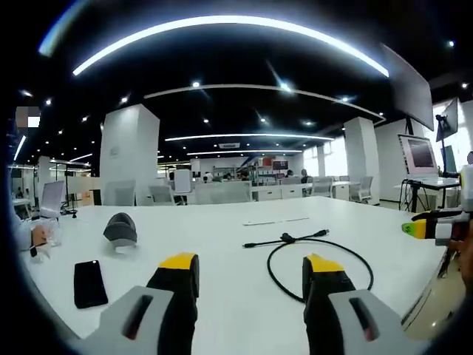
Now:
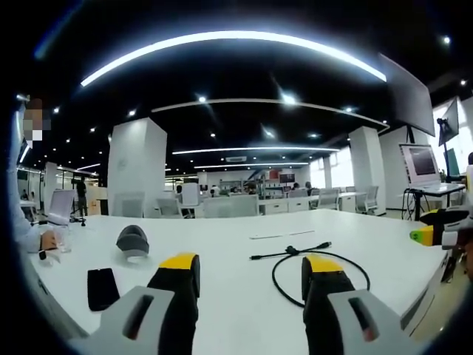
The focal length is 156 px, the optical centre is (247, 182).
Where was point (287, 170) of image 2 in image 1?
[281, 157]
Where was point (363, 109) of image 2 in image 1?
[360, 100]
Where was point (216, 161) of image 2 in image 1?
[209, 148]
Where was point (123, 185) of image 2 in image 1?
[115, 173]
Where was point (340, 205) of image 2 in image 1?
[333, 194]
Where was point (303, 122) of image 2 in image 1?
[298, 110]
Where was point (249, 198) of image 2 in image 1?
[242, 185]
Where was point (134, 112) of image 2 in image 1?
[126, 98]
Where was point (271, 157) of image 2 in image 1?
[265, 144]
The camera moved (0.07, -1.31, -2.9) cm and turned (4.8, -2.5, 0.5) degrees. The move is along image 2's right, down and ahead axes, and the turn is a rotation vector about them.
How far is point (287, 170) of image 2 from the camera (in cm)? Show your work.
In image 1: (281, 157)
Lens distortion: small
Corrected for the turn = (281, 157) rotated by (-4.8, 2.5, -0.5) degrees = (288, 170)
Parallax in x = 288 - 287 = 1 px, too small to triangulate
Depth: about 599.4 cm
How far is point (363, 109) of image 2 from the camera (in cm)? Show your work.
In image 1: (360, 100)
Lens distortion: too large to triangulate
Depth: about 294.2 cm
